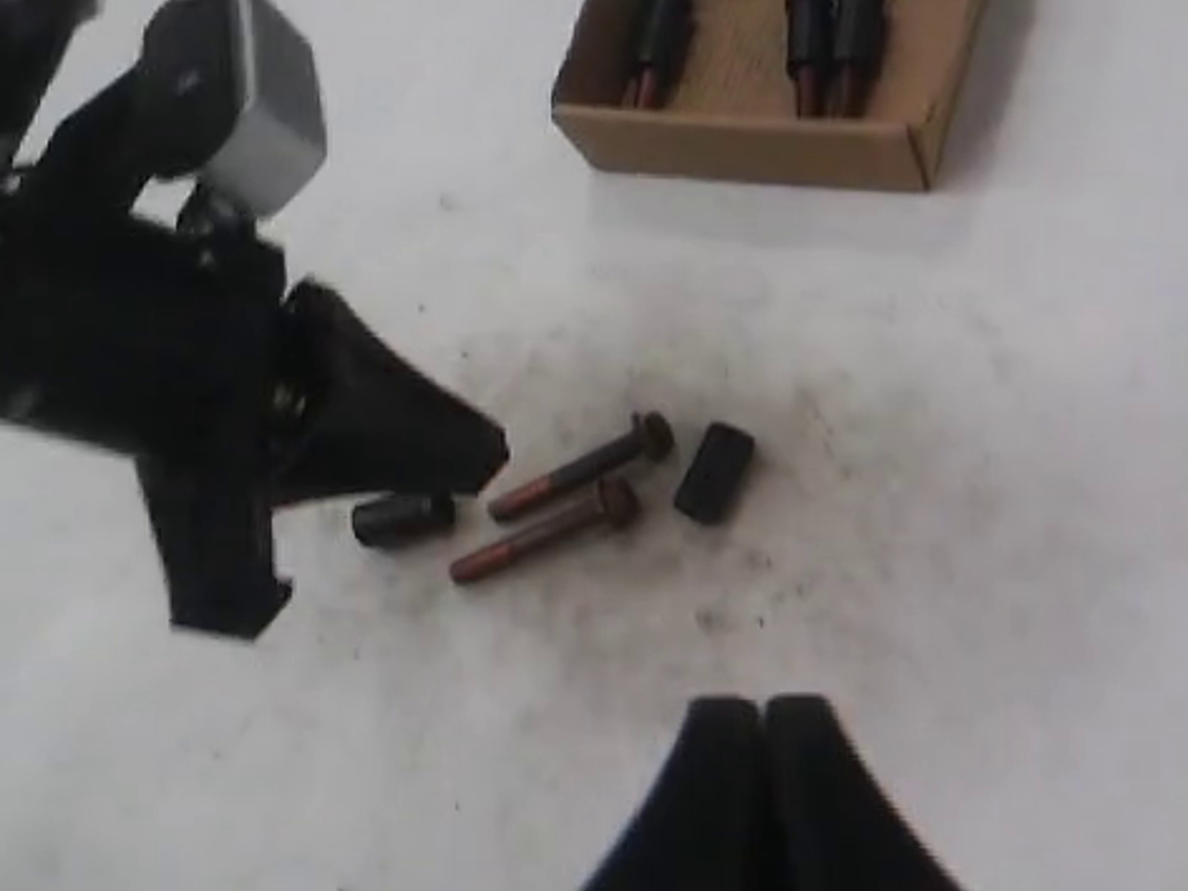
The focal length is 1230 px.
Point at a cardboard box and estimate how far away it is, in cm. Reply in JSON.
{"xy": [738, 142], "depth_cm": 47.3}
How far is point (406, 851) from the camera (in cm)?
41.8
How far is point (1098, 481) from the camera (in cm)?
40.6
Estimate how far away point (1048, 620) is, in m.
0.39
